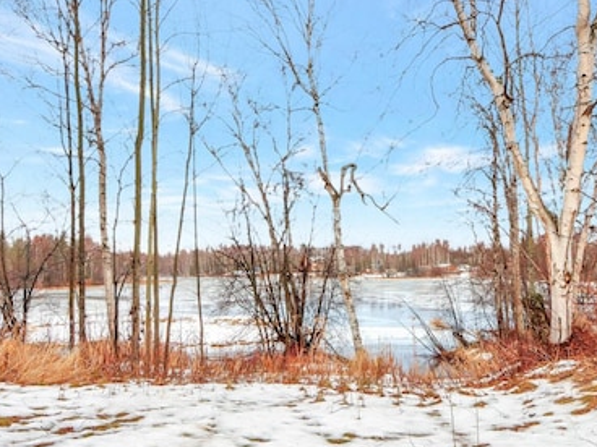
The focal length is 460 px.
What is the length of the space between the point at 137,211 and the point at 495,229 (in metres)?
6.85

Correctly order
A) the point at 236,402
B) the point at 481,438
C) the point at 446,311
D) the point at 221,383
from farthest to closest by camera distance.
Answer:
the point at 446,311
the point at 221,383
the point at 236,402
the point at 481,438

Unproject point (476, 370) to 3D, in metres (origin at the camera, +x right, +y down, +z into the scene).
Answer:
(2.43, 2.01, 5.89)

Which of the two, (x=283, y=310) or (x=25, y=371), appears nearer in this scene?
(x=25, y=371)

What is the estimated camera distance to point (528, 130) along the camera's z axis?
9.55 m

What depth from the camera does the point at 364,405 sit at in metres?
4.15

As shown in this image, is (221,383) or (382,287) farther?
(382,287)

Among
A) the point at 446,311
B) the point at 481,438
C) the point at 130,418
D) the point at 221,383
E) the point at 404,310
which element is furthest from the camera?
the point at 404,310

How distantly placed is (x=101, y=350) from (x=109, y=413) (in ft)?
14.2

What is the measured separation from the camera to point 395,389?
5165mm

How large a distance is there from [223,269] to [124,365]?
11.3 ft

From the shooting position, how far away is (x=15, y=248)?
11971 millimetres

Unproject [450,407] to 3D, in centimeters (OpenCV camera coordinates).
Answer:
(140, 171, 400)

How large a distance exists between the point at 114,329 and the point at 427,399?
591 centimetres

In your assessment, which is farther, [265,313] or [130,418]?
[265,313]

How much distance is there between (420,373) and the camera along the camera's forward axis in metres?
6.17

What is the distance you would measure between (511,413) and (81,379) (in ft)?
16.2

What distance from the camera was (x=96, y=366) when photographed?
685 centimetres

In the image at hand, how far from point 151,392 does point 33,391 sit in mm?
1107

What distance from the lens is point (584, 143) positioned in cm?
514

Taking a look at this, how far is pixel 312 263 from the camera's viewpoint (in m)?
9.43

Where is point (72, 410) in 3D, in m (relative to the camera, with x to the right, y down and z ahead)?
(-1.80, 1.53, 3.93)

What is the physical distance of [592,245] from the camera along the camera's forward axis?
37.6ft
